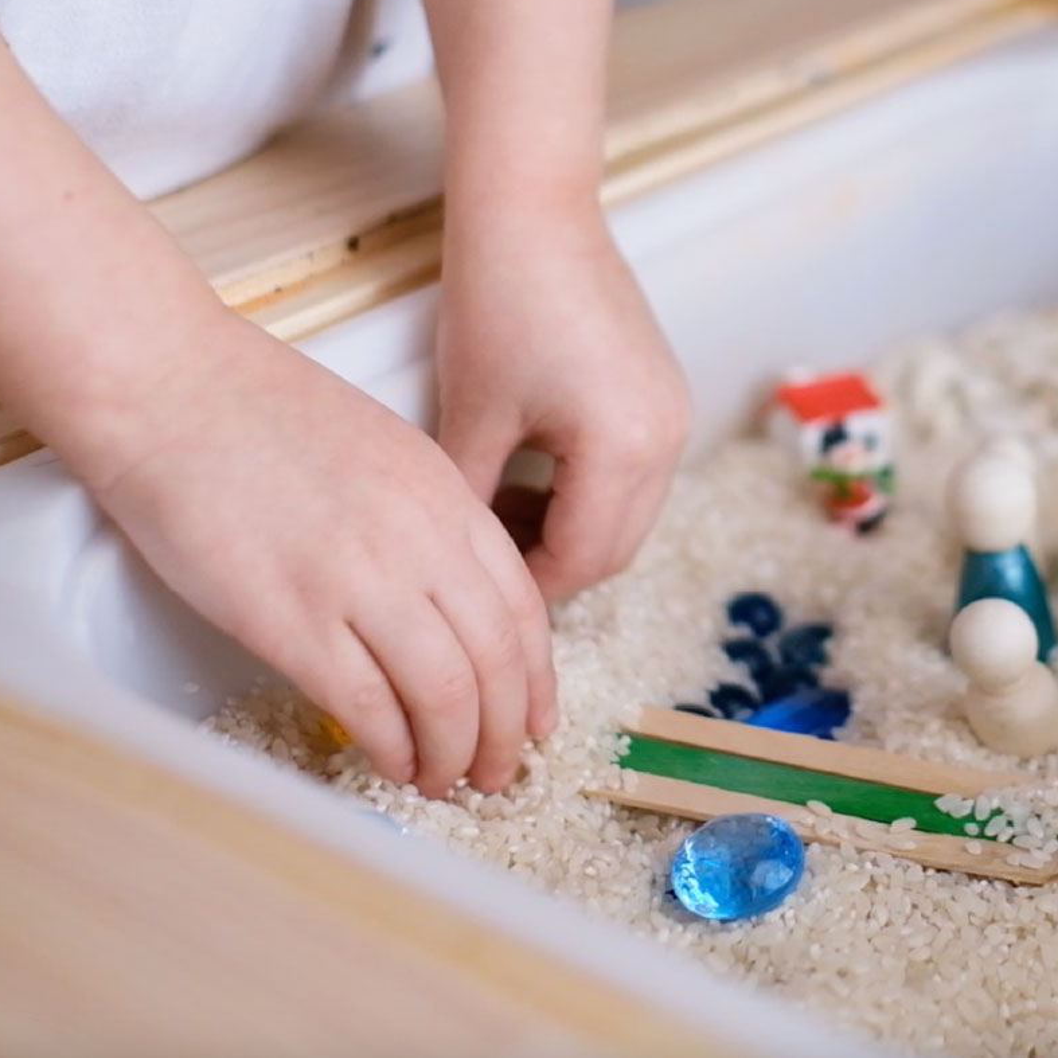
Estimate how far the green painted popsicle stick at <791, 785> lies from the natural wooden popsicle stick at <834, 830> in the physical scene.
It comes to 0.018 m.
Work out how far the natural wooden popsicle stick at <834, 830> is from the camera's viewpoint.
The depth is 0.611 m.
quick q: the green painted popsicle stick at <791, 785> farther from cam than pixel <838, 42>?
no
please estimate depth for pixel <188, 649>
Looks like 0.625 m.
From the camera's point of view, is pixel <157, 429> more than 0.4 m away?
yes
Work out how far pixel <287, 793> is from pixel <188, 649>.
I get 0.124 m.
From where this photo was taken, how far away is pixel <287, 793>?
0.507 m from the camera.
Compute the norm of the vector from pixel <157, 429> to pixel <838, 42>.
0.370 m or so.
